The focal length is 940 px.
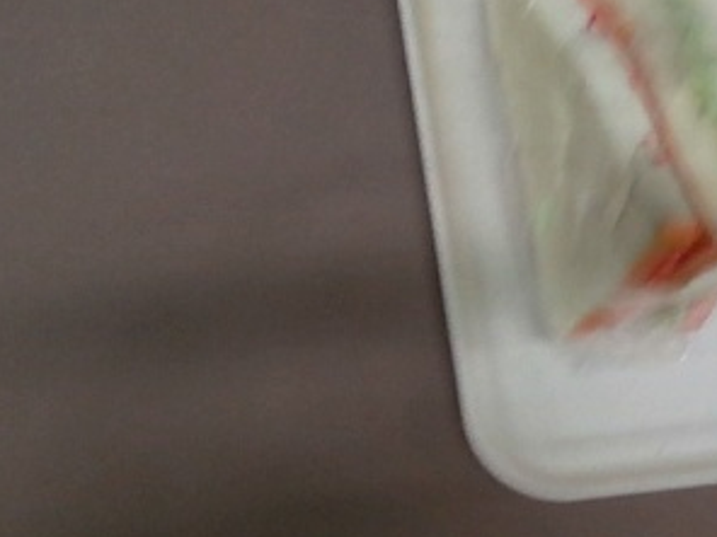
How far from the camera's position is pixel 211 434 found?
345 millimetres

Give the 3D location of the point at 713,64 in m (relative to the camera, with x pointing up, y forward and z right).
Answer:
(0.060, 0.271, 0.105)

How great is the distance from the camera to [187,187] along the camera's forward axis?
33.2 cm

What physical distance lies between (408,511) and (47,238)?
0.520ft

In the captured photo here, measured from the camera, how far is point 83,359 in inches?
13.74

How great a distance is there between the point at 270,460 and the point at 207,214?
0.297ft

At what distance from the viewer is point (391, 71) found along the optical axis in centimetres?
31.2

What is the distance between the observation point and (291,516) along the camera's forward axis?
1.134 feet

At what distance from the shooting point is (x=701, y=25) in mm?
283

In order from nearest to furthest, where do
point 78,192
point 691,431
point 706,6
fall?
point 706,6 < point 691,431 < point 78,192

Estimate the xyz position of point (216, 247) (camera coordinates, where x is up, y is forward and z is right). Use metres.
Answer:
(0.006, 0.333, -0.047)

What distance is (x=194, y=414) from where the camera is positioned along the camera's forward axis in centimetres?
34.5

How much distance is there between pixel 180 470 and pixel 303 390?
0.186 ft

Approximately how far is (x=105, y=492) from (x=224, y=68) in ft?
0.525

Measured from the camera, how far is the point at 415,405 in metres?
0.330

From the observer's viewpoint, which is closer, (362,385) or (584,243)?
(584,243)

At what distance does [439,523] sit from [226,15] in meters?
0.189

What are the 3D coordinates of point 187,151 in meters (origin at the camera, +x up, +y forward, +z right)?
(0.038, 0.329, -0.056)

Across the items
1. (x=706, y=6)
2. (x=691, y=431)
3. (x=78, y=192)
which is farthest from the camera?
(x=78, y=192)

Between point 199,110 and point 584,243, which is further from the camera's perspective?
point 199,110

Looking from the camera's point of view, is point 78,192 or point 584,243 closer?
point 584,243

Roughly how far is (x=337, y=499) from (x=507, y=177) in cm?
13.1

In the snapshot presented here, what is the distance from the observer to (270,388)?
33.8cm
